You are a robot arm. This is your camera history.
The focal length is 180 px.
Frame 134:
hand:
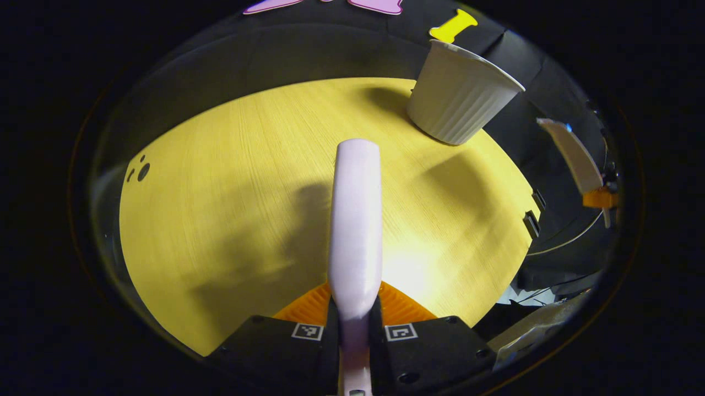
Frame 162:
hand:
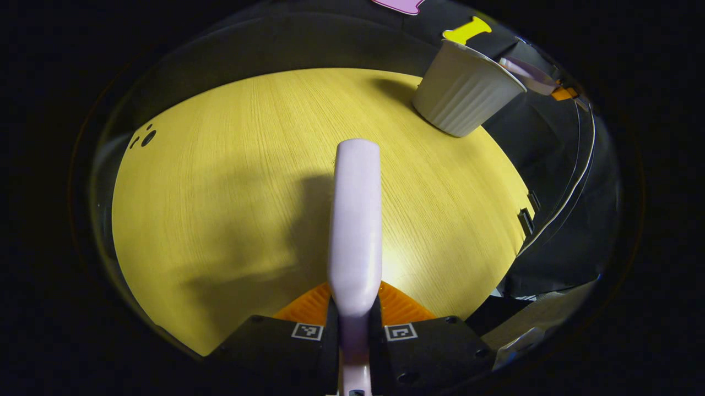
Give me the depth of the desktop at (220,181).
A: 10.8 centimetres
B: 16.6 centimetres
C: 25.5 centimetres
B
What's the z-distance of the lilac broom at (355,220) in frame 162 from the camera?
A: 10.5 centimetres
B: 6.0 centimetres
A
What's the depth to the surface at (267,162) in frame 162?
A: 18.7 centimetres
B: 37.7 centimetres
A
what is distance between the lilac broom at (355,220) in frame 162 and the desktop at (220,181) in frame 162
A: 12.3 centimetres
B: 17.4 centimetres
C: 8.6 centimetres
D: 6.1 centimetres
B
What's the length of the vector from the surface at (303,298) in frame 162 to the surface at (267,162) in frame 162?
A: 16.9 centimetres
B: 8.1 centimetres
A
